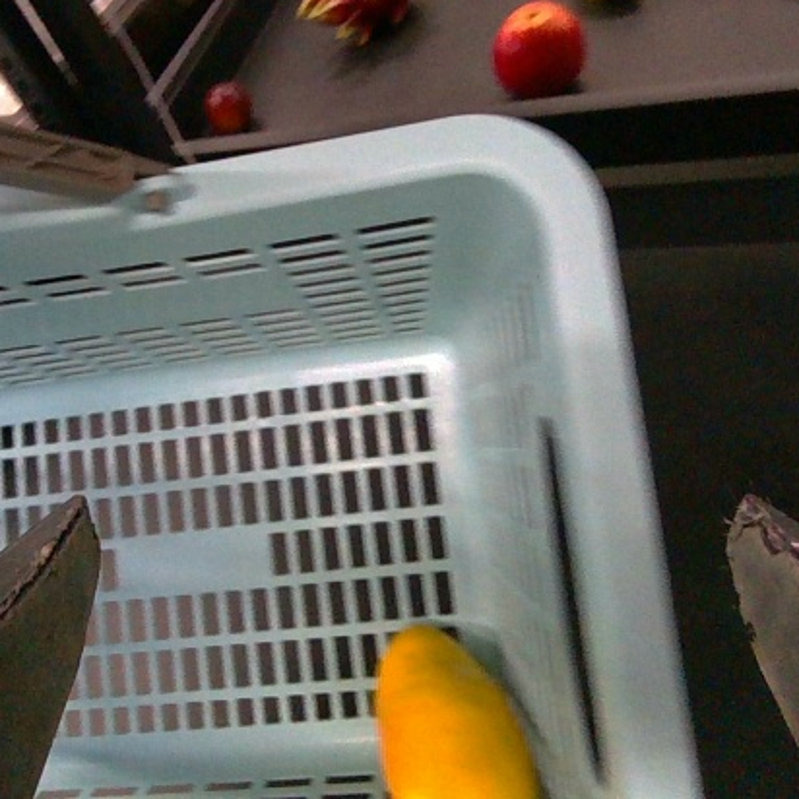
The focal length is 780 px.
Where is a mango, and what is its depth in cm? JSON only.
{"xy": [448, 726], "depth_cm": 29.9}
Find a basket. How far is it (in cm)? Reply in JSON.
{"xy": [293, 198], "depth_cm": 21.5}
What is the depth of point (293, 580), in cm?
39.7
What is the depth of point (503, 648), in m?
0.346
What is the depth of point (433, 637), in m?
0.357
